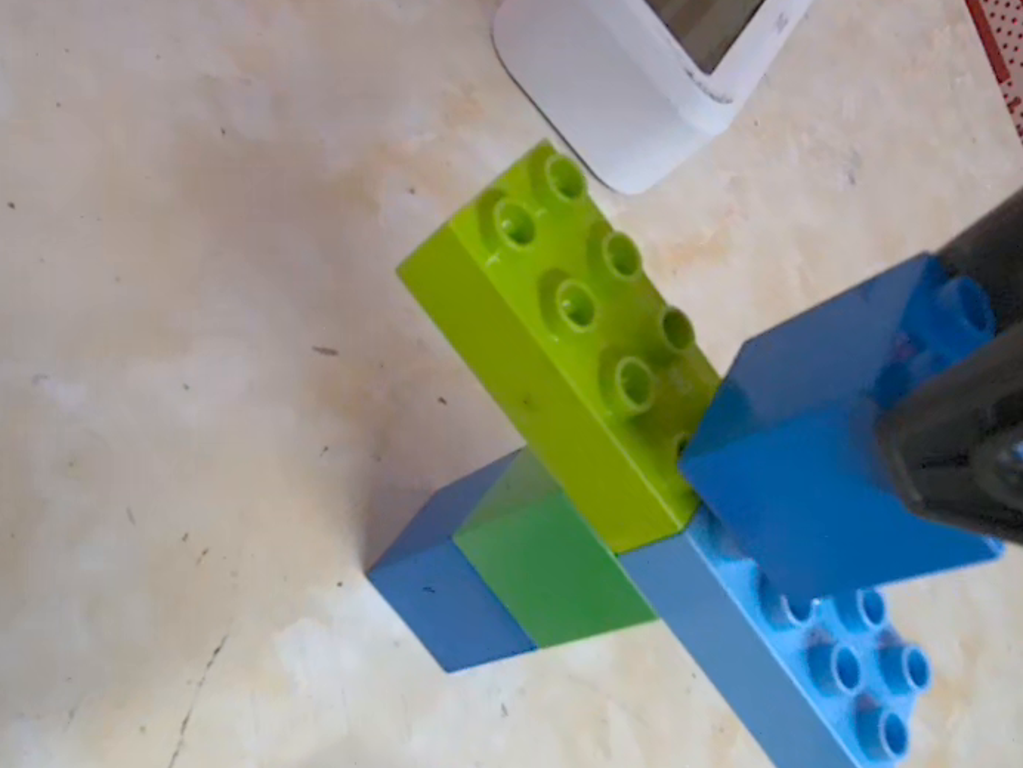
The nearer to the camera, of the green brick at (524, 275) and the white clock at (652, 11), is the green brick.
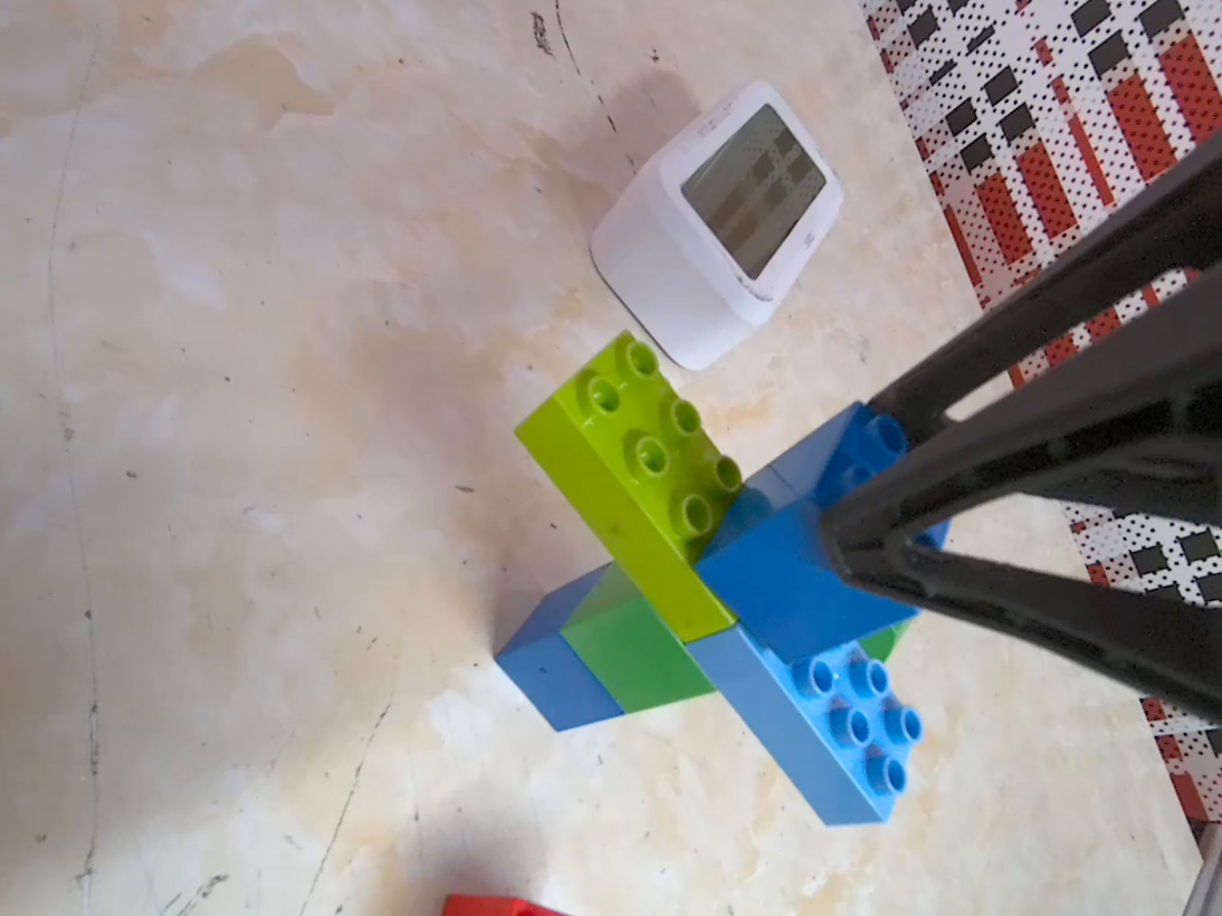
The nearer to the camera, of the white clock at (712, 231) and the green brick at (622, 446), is the green brick.
